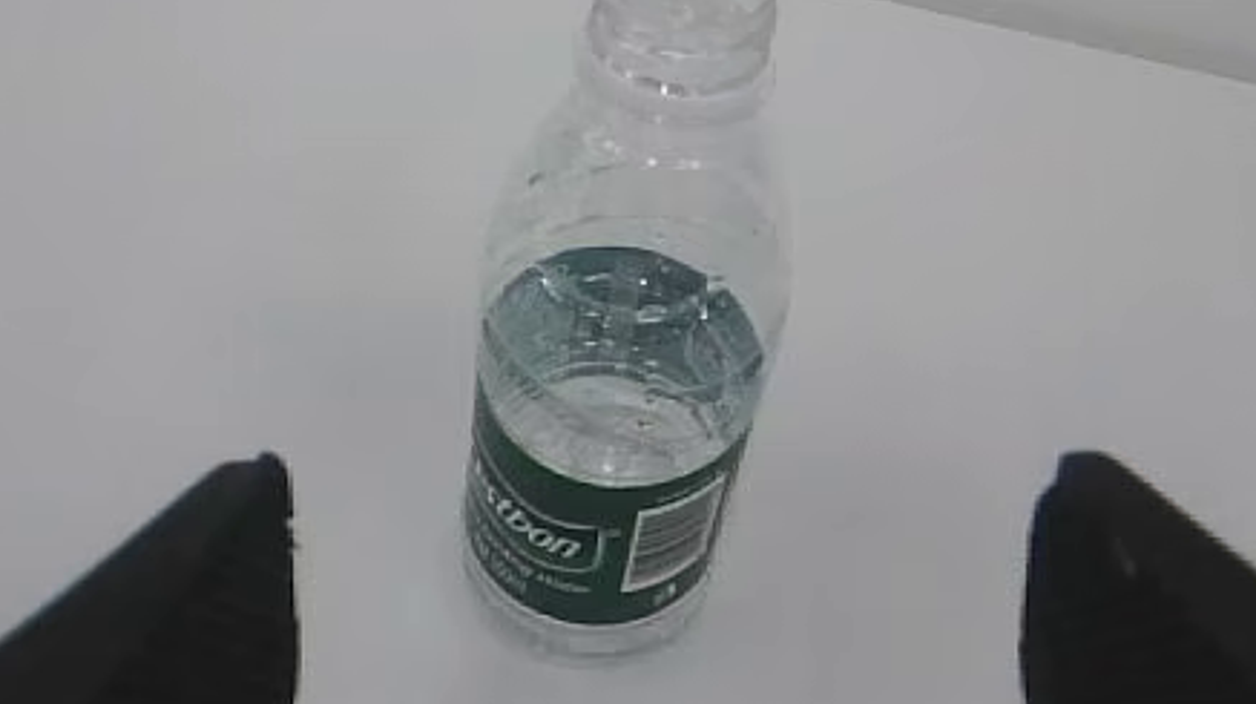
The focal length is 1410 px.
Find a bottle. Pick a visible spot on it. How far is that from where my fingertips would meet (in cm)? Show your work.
Where the fingertips would meet: at (654, 506), depth ≈ 12.1 cm
Bottle: at (639, 239), depth ≈ 24.8 cm
Forward = object depth - fingertip depth = 24.8 - 12.1 = 12.7 cm
Right of the fingertips ≈ -0.4 cm
Down from the fingertips ≈ -2.0 cm
Straight-line distance = √(forward² + right² + down²) = √(12.7² + (-0.4)² + (-2.0)²) = 12.9 cm
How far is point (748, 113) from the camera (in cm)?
23.8
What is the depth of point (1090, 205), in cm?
47.5
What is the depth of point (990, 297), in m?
0.437
